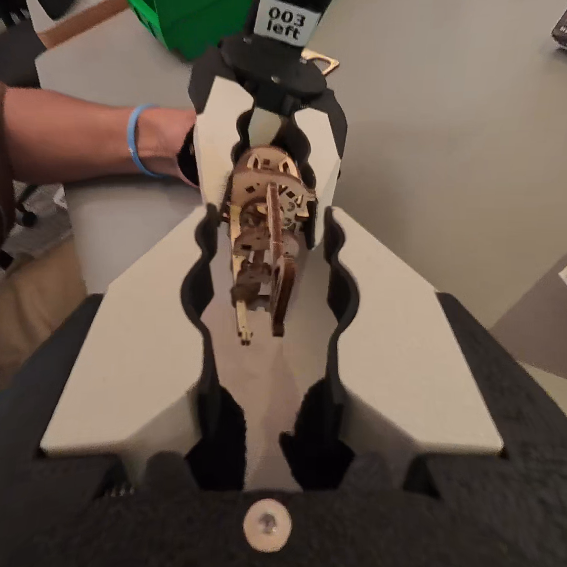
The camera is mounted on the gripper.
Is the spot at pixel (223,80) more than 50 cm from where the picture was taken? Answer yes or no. no
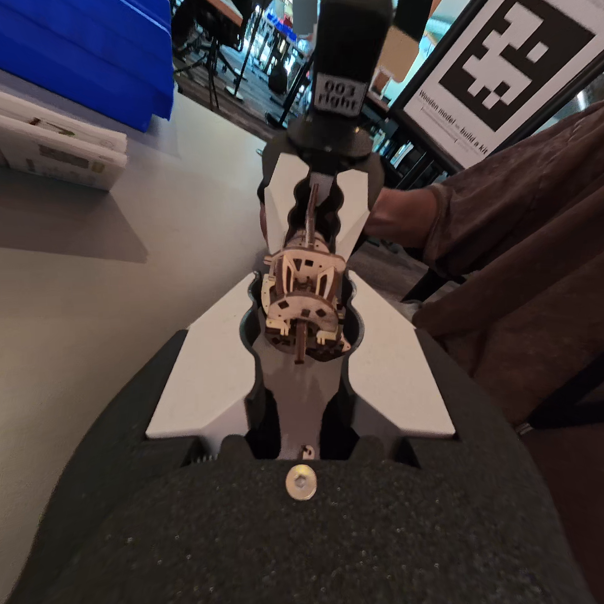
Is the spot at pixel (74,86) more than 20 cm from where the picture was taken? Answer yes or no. yes
